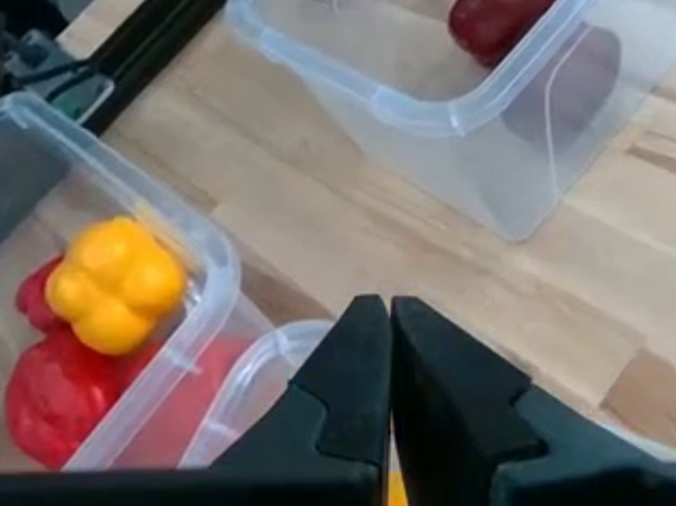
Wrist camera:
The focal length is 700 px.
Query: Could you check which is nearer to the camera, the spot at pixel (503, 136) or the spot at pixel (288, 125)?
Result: spot at pixel (503, 136)
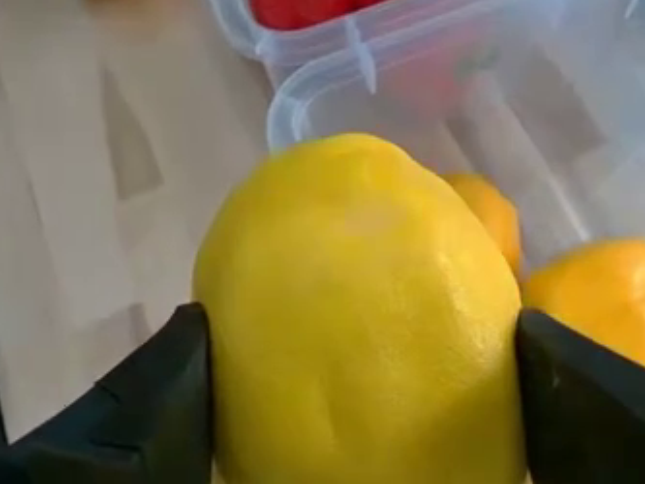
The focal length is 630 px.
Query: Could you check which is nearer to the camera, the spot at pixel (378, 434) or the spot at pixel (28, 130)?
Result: spot at pixel (378, 434)
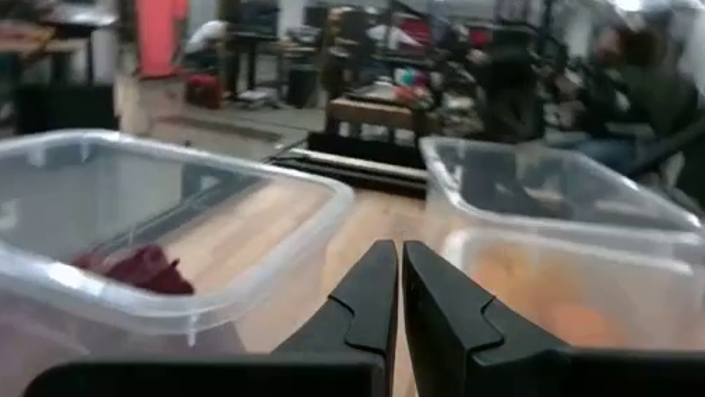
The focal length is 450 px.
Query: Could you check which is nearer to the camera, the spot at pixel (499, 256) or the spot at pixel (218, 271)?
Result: spot at pixel (499, 256)
